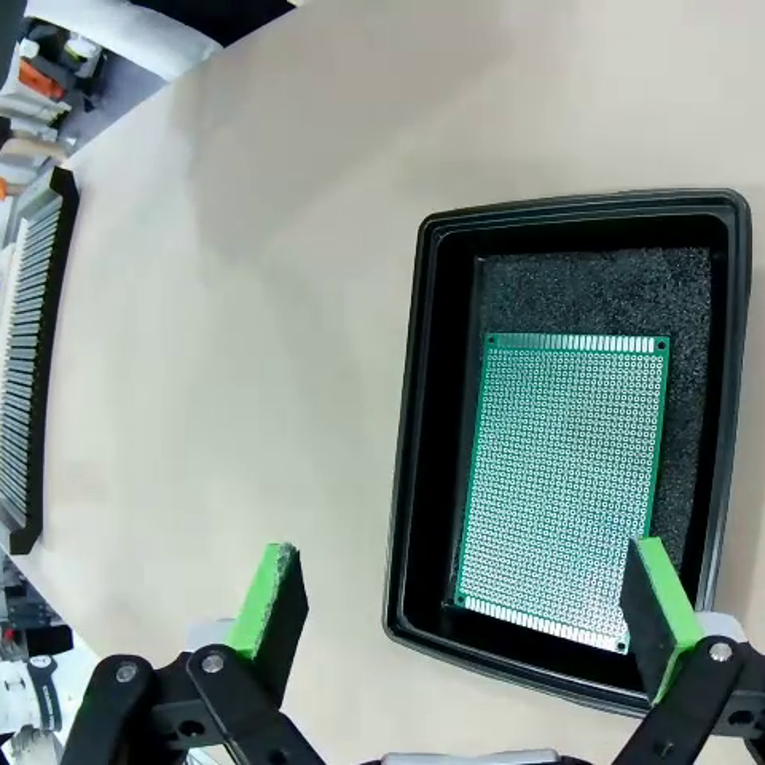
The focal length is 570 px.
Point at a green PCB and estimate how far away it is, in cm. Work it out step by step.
Location: (566, 483)
Endpoints: (542, 632), (578, 334)
Span in the image = sqrt((578 - 542)^2 + (632 - 334)^2) = 300 px
Real span: about 12.3 cm
Distance = focal length * real span / span in the image = 570 * 12.3 / 300 = 23.4 cm
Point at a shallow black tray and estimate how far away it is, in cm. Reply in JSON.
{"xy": [432, 400], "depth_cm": 24.2}
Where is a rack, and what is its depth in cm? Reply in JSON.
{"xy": [31, 367], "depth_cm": 57.1}
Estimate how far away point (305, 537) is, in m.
0.31
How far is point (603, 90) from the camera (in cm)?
23.3
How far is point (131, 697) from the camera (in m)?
0.09
